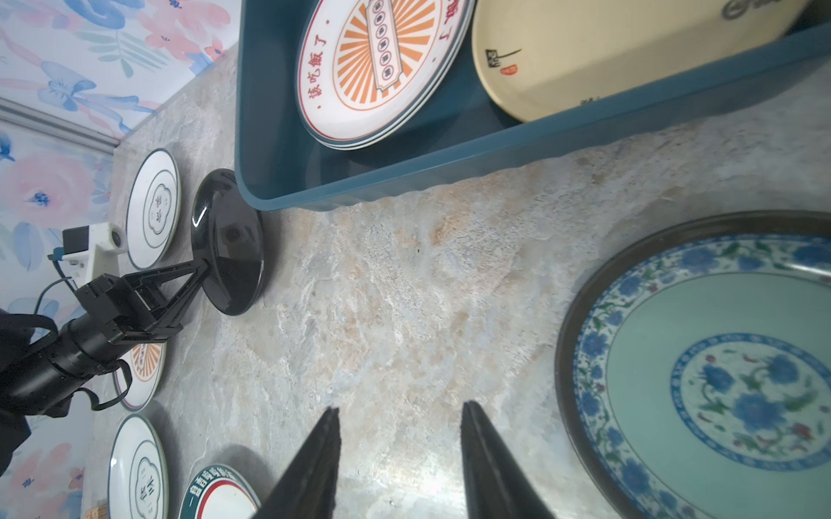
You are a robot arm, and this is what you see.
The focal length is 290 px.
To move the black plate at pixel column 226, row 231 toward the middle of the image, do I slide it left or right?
Right.
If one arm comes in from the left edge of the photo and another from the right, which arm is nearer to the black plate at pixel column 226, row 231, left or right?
Left.
